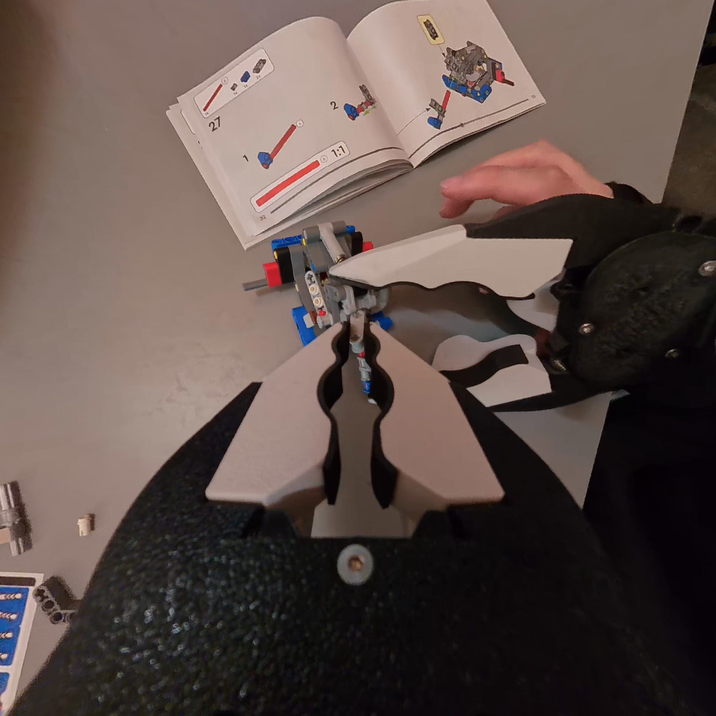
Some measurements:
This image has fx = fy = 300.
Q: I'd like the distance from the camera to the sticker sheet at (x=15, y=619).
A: The sticker sheet at (x=15, y=619) is at a depth of 16.6 centimetres.
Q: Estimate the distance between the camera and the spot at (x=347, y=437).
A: The distance from the camera to the spot at (x=347, y=437) is 20.2 centimetres.
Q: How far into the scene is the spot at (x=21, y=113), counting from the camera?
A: The camera sees the spot at (x=21, y=113) at a depth of 18.4 centimetres.
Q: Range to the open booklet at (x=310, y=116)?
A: From the look of it, the open booklet at (x=310, y=116) is 19.1 centimetres from the camera.
